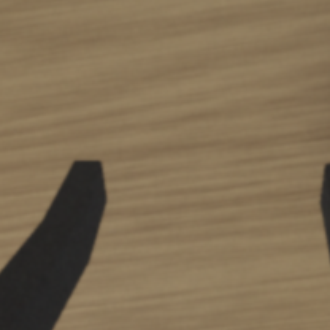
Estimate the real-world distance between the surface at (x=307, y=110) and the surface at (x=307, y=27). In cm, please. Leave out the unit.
4.5
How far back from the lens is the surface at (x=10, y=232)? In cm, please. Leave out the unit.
35.2
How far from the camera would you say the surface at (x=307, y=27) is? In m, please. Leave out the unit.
0.254
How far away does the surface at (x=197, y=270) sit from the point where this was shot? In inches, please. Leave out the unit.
14.0
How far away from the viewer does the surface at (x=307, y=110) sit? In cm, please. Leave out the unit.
28.0
